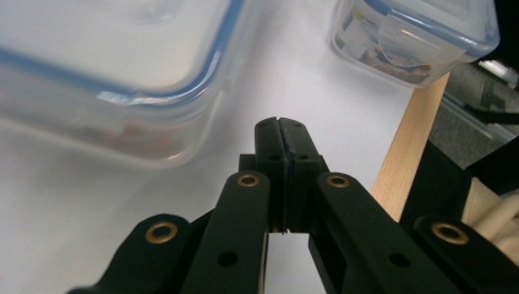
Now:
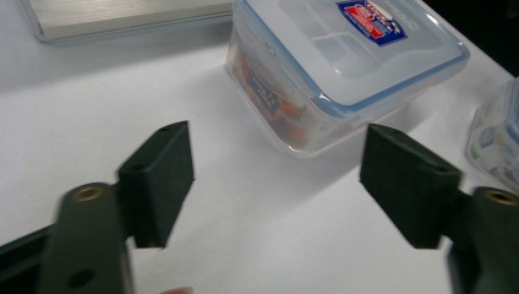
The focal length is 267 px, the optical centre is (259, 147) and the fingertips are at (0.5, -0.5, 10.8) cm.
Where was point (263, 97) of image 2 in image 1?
out of view
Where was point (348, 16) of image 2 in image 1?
out of view
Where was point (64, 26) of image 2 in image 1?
out of view
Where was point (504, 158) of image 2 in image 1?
[370, 36]
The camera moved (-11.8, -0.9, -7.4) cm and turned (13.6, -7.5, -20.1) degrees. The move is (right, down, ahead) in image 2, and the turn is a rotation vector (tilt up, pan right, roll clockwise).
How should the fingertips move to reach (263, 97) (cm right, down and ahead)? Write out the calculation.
Same point in image 1: out of view, so can't triangulate
Depth by eye ~ 19.9 cm
Right of the camera = (x - centre x) * depth / focal length = (263 - 259) * 19.9 / 267 = 0.3 cm
Down from the camera = (y - centre y) * depth / focal length = (97 - 147) * 19.9 / 267 = -3.7 cm
Offset = (right, down, depth) - fingertips = (0.3, -3.7, 19.9) - (0.5, -0.5, 10.8) = (-0.2, -3.2, 9.1) cm
Between the fingers? no
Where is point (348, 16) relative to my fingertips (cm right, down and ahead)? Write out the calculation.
Same point in image 1: out of view, so can't triangulate
Depth by eye ~ 20.0 cm
Right of the camera = (x - centre x) * depth / focal length = (348 - 259) * 20.0 / 267 = 6.7 cm
Down from the camera = (y - centre y) * depth / focal length = (16 - 147) * 20.0 / 267 = -9.8 cm
Offset = (right, down, depth) - fingertips = (6.7, -9.8, 20.0) - (0.5, -0.5, 10.8) = (6.2, -9.3, 9.2) cm
Between the fingers? no
